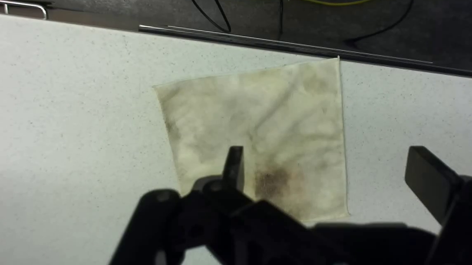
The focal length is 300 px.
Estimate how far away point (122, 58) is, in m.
0.465
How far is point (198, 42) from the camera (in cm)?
45.8
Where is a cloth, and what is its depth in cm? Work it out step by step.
Location: (268, 111)
Opposite edges: (174, 161), (343, 136)
Span in the image = √((343 − 174)² + (161 − 136)²) = 171 px
True span ≈ 28.8 cm
Distance = focal length × true span / span in the image = 300 × 28.8 / 171 = 50.5 cm
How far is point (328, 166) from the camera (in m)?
0.518
